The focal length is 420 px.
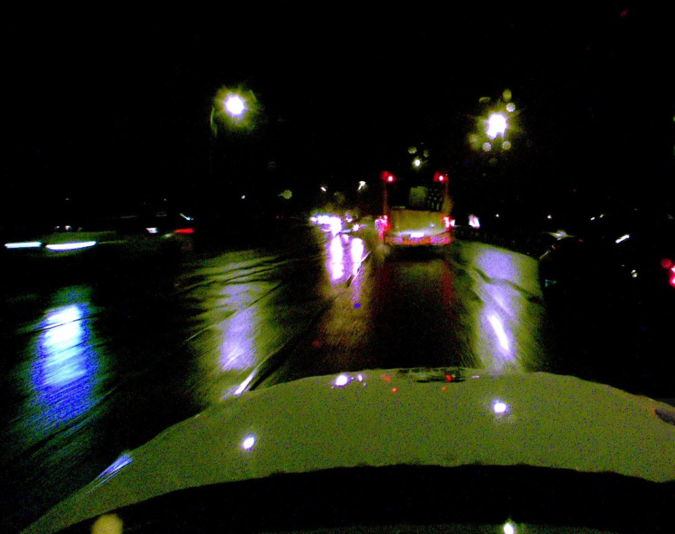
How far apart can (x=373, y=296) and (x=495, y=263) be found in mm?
5936

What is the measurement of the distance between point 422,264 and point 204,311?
9.07 meters

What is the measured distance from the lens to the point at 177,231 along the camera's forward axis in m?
15.8

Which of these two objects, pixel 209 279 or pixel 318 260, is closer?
pixel 209 279

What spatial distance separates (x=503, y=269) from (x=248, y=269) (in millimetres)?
7114

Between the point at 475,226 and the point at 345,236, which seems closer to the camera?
the point at 475,226

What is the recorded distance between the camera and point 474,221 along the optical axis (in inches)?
954

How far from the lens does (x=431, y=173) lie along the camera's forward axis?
14510mm

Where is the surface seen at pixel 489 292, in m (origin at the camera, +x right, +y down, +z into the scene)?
(2.89, 0.51, 7.81)

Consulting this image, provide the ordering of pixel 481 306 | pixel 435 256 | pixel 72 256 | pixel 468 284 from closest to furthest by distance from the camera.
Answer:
1. pixel 481 306
2. pixel 468 284
3. pixel 72 256
4. pixel 435 256

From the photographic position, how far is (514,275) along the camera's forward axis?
9.79m

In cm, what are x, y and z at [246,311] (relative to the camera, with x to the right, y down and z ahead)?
(-140, 67, 730)

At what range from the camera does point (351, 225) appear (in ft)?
100

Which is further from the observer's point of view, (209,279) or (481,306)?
(209,279)

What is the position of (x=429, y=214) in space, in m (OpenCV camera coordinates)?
(3.24, -1.82, 14.66)

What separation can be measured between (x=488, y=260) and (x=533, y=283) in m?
4.45

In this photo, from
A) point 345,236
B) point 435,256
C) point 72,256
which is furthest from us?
point 345,236

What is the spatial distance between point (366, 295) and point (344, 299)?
46 cm

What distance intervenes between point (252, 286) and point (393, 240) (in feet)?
21.8

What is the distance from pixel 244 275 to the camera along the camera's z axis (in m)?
11.5

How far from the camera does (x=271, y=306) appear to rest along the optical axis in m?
7.56

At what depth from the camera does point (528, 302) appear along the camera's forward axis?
22.4 ft

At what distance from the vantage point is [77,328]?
22.1ft
